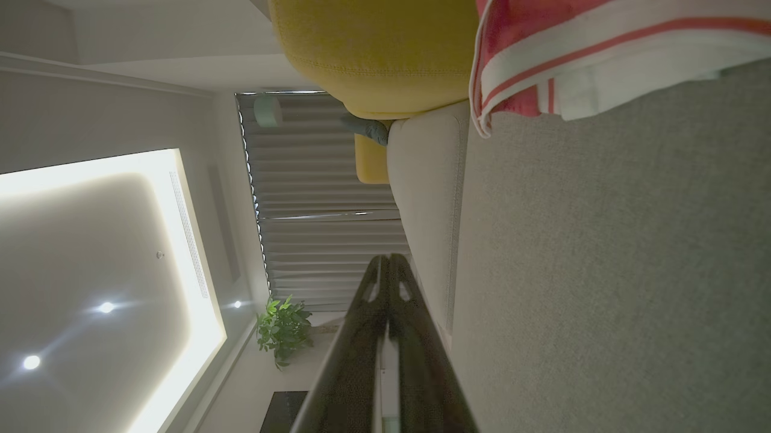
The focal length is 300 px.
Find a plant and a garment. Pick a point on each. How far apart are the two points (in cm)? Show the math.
Plant: at (285, 325), depth: about 353.1 cm
Garment: at (574, 56), depth: about 13.4 cm
Offset in the image plane: about 169.8 cm
Depth offset = 353.1 - 13.4 = 339.7 cm
Total distance = sqrt(offset in the image plane^2 + depth offset^2) = sqrt(169.8^2 + 339.7^2) = 379.8 cm
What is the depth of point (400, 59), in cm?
47.4
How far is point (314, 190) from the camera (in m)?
3.835
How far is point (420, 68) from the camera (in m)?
0.487
